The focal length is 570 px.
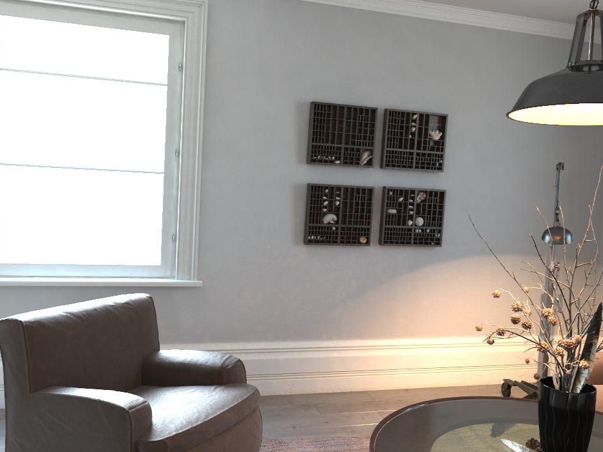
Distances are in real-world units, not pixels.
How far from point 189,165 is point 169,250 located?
563 millimetres

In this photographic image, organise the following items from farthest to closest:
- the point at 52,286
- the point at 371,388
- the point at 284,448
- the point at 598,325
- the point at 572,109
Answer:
the point at 371,388 > the point at 52,286 > the point at 284,448 > the point at 572,109 > the point at 598,325

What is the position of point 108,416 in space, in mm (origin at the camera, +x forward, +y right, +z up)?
(2158, -718, -710)

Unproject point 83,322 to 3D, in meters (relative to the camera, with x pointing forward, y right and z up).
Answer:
(2.61, -0.98, -0.44)

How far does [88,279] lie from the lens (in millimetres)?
3560

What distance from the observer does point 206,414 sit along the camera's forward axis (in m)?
2.34

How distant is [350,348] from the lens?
158 inches

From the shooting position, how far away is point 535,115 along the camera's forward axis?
2.08 metres

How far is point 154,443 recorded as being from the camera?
2119 mm

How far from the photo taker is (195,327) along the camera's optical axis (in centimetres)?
376

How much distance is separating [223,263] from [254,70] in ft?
4.20

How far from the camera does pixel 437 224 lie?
4.10 m

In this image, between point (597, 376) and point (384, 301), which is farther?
point (384, 301)

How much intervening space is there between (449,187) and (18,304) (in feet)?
9.72

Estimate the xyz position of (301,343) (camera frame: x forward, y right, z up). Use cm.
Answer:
(394, 0, -81)

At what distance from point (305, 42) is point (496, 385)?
2868 mm

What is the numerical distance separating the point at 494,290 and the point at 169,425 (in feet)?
9.48

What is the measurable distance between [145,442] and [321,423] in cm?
152

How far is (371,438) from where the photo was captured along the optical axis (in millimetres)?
2075

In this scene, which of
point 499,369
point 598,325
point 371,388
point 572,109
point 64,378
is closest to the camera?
point 598,325

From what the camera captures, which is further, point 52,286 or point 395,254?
point 395,254

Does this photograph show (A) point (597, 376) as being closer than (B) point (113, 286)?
Yes

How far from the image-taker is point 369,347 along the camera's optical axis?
406cm
